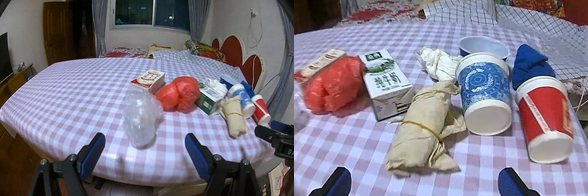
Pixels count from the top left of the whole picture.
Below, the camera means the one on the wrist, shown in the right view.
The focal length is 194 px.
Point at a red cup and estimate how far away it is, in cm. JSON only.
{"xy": [545, 118], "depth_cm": 16.5}
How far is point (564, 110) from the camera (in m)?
0.169
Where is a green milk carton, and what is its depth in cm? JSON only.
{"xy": [387, 83], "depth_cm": 23.3}
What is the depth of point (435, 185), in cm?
17.7
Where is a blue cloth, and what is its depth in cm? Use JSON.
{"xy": [528, 68], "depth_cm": 24.5}
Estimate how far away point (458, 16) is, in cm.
106.5
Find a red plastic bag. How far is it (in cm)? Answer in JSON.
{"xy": [333, 83], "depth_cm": 23.3}
